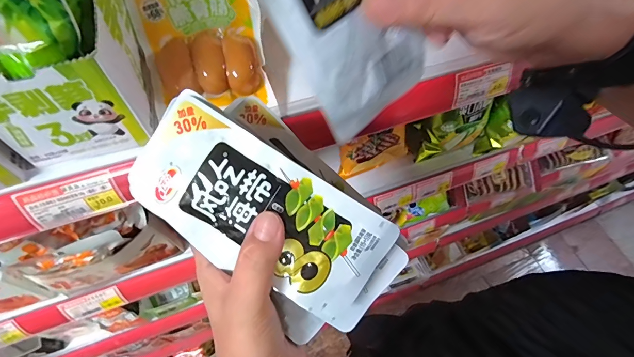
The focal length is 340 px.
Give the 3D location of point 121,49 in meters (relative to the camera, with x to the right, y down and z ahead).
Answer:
(-0.151, -0.100, 0.265)

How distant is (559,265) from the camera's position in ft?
4.501

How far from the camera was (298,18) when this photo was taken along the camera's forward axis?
15.0cm

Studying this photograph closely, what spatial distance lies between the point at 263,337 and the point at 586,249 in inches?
65.57

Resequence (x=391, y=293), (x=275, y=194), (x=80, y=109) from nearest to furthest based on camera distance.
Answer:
(x=275, y=194) → (x=80, y=109) → (x=391, y=293)

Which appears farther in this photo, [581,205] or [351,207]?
[581,205]

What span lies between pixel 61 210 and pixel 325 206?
0.243 meters

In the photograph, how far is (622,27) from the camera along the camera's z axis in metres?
0.176

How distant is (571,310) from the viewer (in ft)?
0.649

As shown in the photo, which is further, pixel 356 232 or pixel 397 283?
pixel 397 283

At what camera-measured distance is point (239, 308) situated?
184 mm

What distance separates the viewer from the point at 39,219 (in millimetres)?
292

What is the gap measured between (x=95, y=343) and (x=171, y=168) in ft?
2.204

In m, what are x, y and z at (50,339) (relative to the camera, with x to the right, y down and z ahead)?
(-0.485, 0.293, 0.631)

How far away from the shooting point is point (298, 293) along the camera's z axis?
0.665 ft

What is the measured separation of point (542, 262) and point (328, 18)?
1.570 metres

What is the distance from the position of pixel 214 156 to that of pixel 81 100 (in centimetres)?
13.1

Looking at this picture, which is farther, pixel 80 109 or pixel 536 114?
pixel 80 109

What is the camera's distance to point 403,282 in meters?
1.179

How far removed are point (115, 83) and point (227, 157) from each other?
0.123m

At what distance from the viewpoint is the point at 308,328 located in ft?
0.762

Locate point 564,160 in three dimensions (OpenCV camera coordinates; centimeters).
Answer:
(58.6, -4.2, 79.4)

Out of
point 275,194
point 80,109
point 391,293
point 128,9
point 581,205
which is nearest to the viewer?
point 275,194
